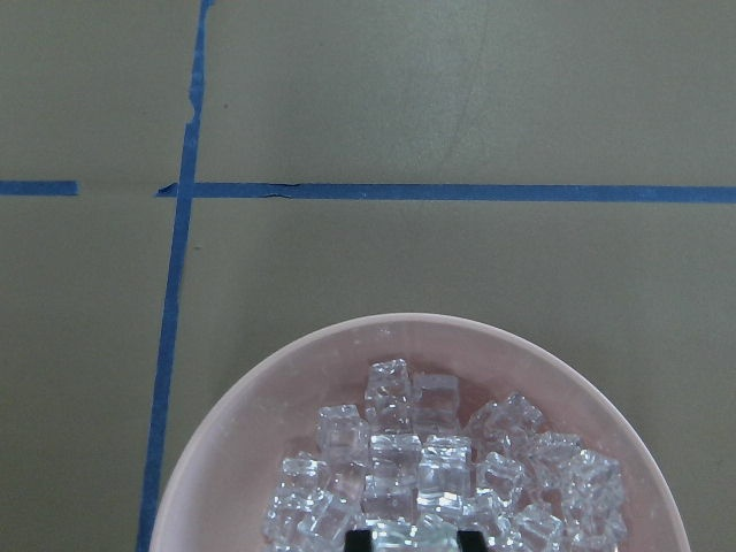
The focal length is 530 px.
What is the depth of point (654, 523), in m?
0.204
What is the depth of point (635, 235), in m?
0.316
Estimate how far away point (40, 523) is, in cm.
30.6
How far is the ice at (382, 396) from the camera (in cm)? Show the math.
Physical size ≈ 2.3 cm
Edge pixels: (365, 397), (409, 395)
Size in pixels = √((409 − 365)² + (397 − 395)²) = 44 px
Distance from the camera = focal length × physical size ÷ size in pixels = 530 × 2.3 ÷ 44 = 27.7 cm
